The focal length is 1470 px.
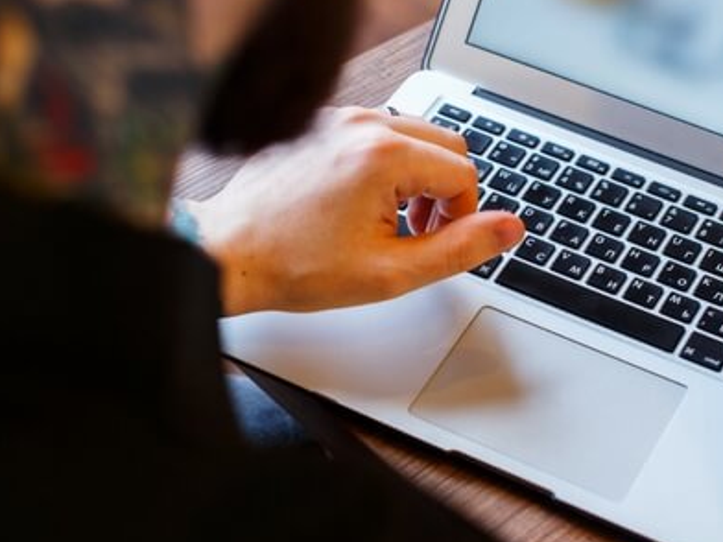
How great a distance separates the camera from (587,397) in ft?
2.81

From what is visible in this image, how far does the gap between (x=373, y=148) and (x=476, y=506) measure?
0.75ft

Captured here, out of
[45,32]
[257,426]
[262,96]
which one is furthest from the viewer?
[257,426]

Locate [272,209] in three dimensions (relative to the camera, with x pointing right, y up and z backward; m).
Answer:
(-0.05, 0.04, -0.91)

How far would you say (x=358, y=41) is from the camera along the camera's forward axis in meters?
0.67

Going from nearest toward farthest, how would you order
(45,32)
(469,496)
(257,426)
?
(45,32) → (469,496) → (257,426)

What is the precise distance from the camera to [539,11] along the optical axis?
100cm

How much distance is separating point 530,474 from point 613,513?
0.05m

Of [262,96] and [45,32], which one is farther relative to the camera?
[262,96]

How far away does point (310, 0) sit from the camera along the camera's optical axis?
568 millimetres

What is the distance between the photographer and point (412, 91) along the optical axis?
3.39ft

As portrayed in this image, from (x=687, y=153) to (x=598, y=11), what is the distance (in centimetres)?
11

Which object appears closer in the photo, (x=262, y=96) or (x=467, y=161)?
(x=262, y=96)

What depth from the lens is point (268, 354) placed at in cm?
88

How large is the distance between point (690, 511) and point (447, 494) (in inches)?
5.3

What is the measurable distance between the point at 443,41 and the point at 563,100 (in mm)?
96

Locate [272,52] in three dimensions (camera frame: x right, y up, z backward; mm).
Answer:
(-34, 84, -567)

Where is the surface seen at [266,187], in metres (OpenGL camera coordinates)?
(-0.06, 0.05, -0.92)

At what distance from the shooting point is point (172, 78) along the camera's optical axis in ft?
1.66

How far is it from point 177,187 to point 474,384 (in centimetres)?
27

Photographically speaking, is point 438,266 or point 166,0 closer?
point 166,0

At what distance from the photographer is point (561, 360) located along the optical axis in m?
0.88

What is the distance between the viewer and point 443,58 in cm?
103
